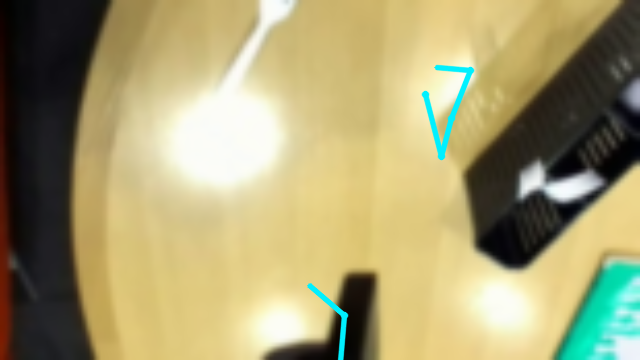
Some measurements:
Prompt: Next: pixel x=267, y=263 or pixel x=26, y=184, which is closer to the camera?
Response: It's pixel x=267, y=263.

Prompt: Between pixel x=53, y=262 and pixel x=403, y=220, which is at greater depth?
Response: I think pixel x=53, y=262.

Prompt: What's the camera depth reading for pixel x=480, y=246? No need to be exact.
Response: It's 63 cm away.

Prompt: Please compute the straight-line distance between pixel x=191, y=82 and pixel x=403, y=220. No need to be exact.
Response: Looks like 24 cm.

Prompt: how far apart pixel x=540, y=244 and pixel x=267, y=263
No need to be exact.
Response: Looks like 29 cm.

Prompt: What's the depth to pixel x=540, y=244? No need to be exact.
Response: Looks like 64 cm.

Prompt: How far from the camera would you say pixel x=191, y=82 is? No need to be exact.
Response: Depth: 65 cm.

